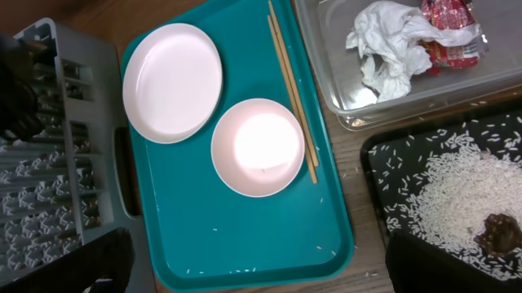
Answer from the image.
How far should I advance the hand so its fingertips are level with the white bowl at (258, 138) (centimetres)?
26.5 centimetres

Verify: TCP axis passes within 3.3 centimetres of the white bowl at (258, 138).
no

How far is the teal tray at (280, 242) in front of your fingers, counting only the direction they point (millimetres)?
195 millimetres

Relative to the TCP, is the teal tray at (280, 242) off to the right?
yes

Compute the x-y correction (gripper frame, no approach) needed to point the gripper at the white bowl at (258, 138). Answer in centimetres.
0.3 centimetres to the left, 7.2 centimetres down

